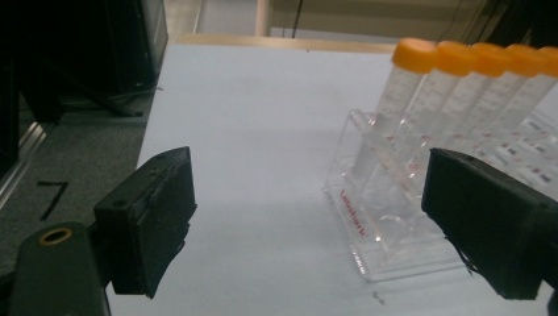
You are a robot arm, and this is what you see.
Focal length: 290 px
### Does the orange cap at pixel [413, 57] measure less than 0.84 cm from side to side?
no

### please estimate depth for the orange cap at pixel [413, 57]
14.0 cm or so.

